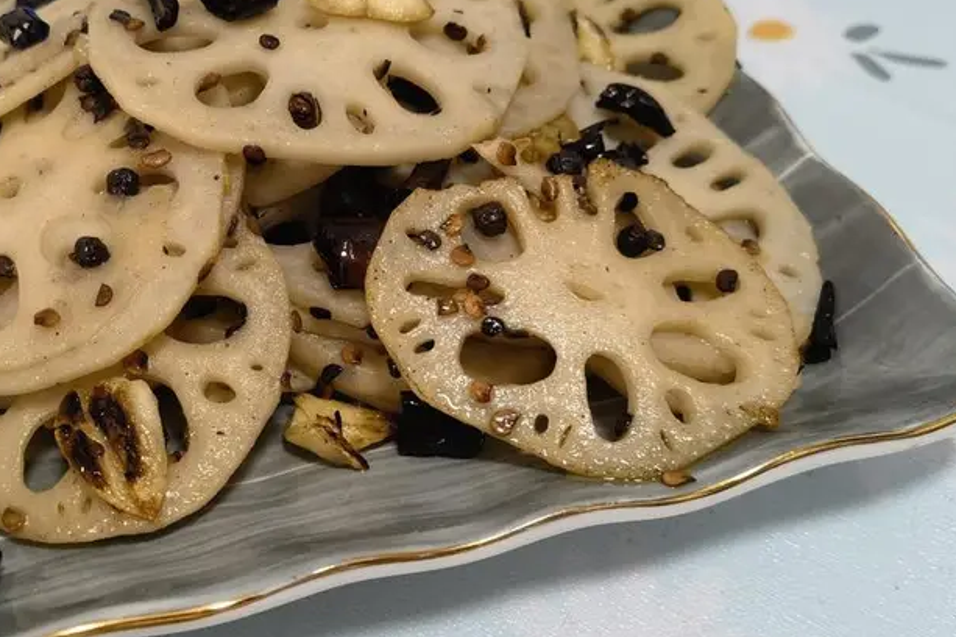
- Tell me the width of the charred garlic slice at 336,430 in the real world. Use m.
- 0.009 m
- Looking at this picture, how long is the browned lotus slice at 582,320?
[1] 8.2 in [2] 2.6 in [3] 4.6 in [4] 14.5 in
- 2
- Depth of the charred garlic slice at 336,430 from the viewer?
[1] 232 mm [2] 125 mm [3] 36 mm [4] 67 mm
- 1
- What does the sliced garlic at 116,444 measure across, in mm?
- 14 mm
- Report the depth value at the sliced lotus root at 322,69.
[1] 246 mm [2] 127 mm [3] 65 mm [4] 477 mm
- 1
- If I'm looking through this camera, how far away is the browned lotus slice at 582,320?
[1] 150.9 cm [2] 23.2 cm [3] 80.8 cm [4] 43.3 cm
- 2
